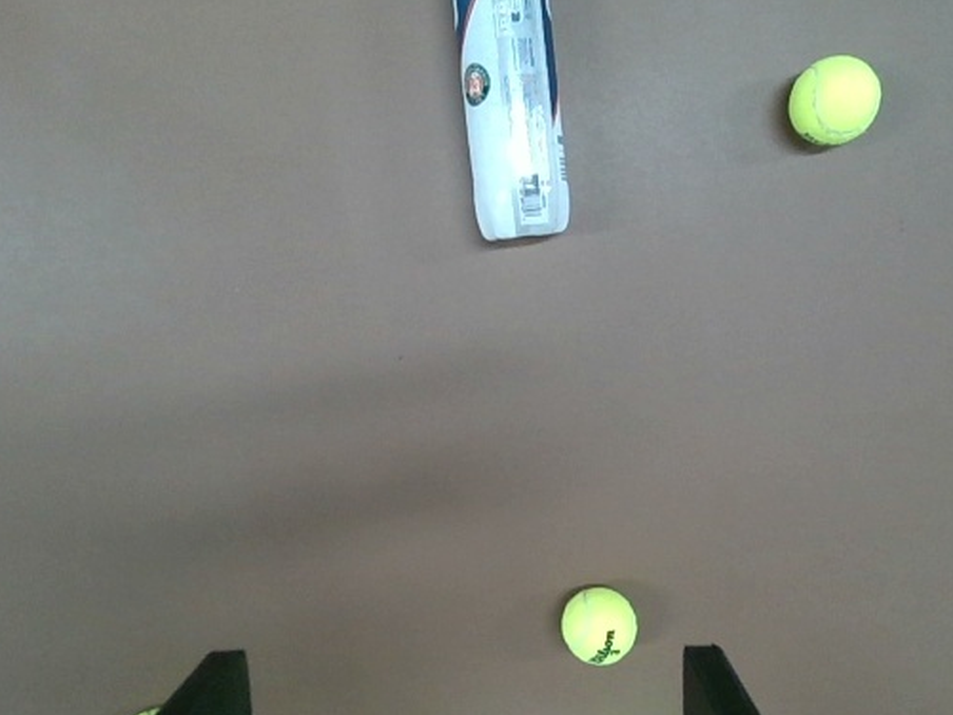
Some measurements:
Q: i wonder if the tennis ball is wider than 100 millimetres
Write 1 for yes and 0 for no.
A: 0
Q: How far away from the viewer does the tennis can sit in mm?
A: 538 millimetres
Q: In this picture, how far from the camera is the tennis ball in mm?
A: 552 millimetres
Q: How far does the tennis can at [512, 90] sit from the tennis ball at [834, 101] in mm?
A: 243 millimetres
